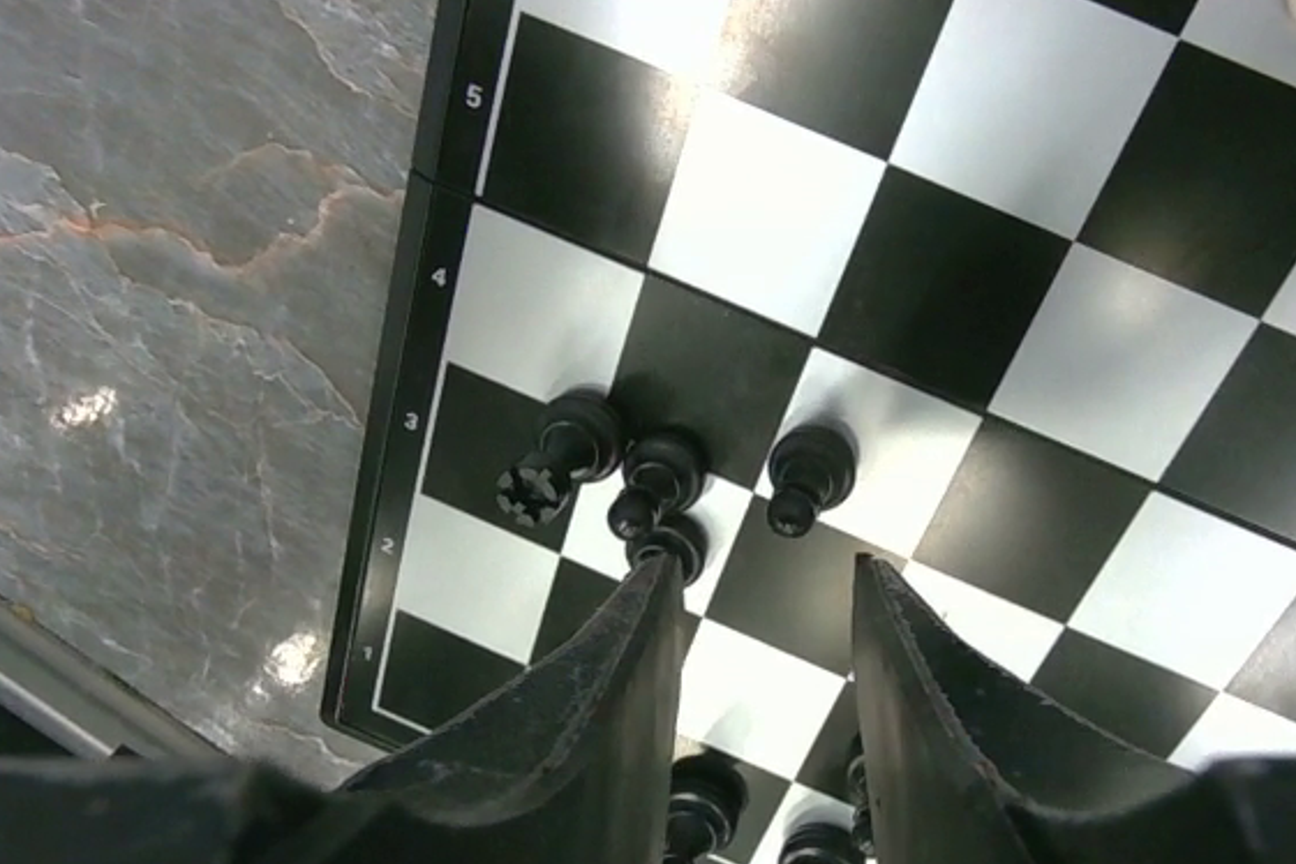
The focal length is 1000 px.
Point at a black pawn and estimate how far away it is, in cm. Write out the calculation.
Position in the image: (814, 458)
Opposite edges: (812, 426), (812, 527)
Size in pixels = 527 - 426 = 101 px
True size ≈ 1.8 cm
Distance from the camera = focal length * true size / size in pixels = 1000 * 1.8 / 101 = 17.8 cm
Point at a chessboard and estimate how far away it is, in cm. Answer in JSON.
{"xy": [1276, 354], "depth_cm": 15.7}
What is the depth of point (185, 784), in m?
0.034
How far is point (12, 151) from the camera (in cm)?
20.7
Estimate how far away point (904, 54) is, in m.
0.149
